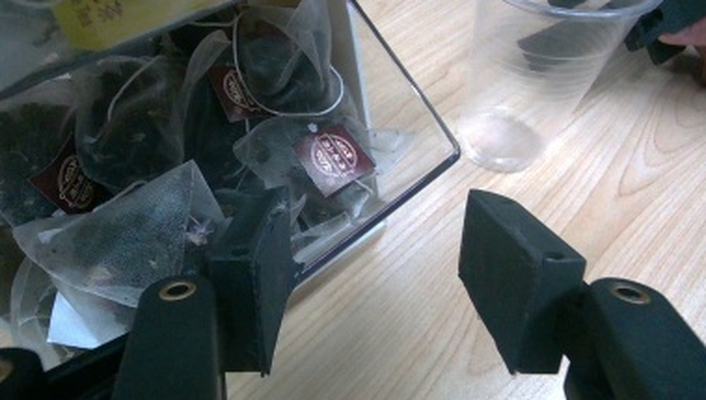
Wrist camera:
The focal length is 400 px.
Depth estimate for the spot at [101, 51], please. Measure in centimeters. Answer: 6.0 cm
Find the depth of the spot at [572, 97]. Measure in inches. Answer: 7.2 in
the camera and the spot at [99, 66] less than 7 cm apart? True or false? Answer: false
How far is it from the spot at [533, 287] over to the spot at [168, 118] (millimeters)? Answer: 110 mm
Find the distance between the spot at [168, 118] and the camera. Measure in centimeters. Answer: 12.2 cm
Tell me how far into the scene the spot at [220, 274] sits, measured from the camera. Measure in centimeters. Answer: 7.0 cm
